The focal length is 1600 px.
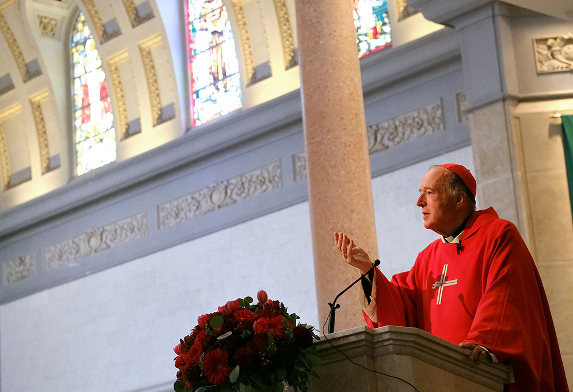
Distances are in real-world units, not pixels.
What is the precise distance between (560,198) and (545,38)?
63.7 inches

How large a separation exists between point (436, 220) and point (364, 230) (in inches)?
116

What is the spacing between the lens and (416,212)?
597 inches

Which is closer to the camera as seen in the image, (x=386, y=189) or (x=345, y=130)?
(x=345, y=130)

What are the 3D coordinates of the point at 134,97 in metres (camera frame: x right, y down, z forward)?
(-2.01, -1.30, 21.21)

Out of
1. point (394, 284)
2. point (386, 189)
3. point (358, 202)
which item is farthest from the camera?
point (386, 189)

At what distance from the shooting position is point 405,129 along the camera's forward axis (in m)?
15.9

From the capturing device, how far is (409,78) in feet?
52.5

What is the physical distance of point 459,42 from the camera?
48.6 feet

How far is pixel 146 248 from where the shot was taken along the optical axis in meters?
19.8

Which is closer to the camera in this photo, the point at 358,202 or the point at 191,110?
the point at 358,202

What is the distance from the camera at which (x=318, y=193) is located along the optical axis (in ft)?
34.2

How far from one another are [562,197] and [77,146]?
10921 millimetres

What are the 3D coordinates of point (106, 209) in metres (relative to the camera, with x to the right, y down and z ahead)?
(-2.38, 0.17, 21.15)

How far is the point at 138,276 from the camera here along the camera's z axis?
64.6 ft

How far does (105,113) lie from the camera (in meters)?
22.3

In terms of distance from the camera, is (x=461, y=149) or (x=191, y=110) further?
(x=191, y=110)

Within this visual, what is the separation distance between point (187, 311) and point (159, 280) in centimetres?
84

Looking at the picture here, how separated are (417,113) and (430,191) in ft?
28.0

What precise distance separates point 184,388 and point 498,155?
7.88 m

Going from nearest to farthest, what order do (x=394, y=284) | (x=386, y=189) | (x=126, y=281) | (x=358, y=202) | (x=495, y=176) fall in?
(x=394, y=284) → (x=358, y=202) → (x=495, y=176) → (x=386, y=189) → (x=126, y=281)

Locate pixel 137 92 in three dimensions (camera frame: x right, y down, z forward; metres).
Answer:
(-1.95, -1.36, 21.06)

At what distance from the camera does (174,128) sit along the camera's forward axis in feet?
66.3
